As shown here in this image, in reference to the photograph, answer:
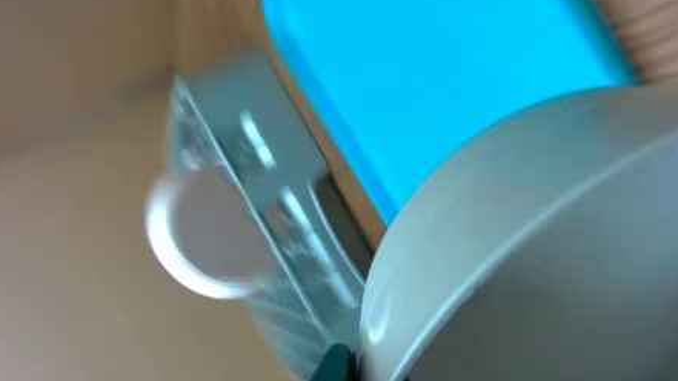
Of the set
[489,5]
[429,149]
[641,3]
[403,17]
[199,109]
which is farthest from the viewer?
[199,109]

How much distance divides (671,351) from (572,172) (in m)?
0.091

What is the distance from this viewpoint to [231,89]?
588 millimetres

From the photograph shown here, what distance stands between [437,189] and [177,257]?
574 mm

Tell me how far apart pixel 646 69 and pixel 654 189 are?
5.71 inches

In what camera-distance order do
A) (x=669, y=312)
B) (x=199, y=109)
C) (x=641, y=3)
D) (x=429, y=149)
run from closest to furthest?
(x=669, y=312)
(x=641, y=3)
(x=429, y=149)
(x=199, y=109)

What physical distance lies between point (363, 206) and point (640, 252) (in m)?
0.450

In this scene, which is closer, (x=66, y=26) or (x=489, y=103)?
(x=489, y=103)

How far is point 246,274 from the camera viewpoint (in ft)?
2.145

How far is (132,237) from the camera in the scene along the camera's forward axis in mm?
1040

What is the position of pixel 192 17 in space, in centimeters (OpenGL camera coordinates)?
(-22.3, 26.5, -77.1)

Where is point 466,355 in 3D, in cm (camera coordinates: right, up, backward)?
(3.1, -4.0, -12.1)

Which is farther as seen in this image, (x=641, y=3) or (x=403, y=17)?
(x=403, y=17)

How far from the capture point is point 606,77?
236 mm

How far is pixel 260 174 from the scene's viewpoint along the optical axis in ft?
1.901

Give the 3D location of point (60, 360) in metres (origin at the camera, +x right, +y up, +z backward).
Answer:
(-0.534, -0.327, -0.975)

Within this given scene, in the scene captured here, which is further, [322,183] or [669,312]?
[322,183]

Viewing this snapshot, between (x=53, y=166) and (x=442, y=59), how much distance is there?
916mm

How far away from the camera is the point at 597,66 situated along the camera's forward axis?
238mm

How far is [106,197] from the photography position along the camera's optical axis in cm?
102.9

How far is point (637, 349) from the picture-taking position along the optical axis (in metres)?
0.125

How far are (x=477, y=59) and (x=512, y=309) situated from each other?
0.719 feet

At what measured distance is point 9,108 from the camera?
0.845m
